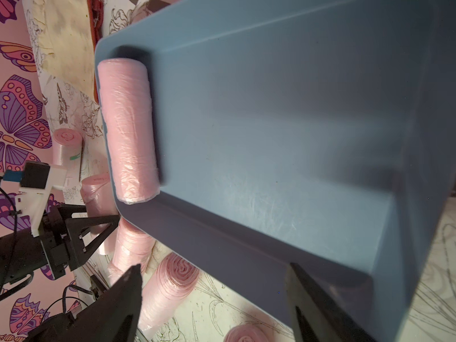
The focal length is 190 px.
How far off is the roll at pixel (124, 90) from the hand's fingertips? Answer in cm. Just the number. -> 18
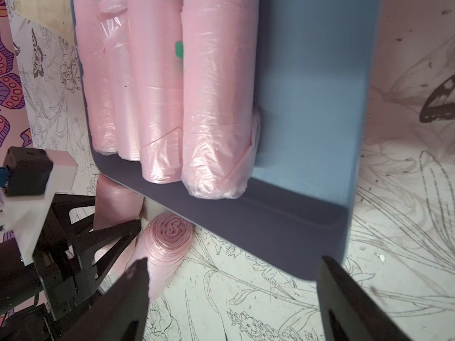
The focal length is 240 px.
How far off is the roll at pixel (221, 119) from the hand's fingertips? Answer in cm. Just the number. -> 8
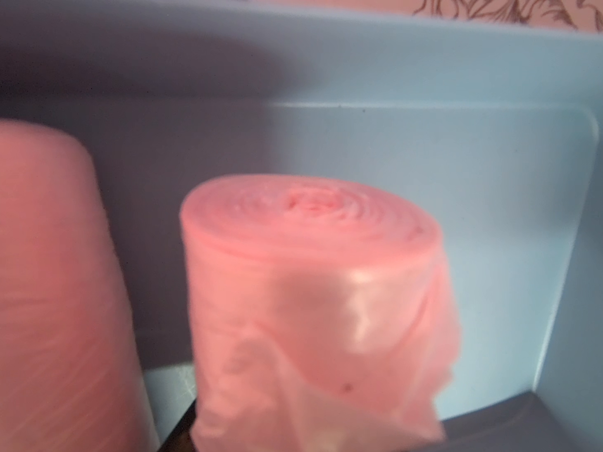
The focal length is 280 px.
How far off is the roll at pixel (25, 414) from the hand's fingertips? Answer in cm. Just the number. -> 7
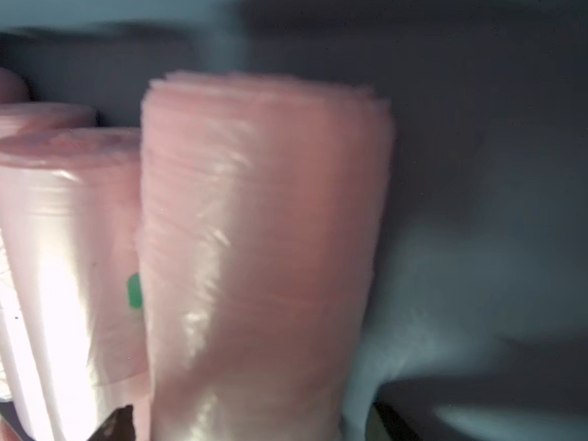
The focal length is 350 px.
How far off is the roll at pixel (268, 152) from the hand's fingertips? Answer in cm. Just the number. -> 8
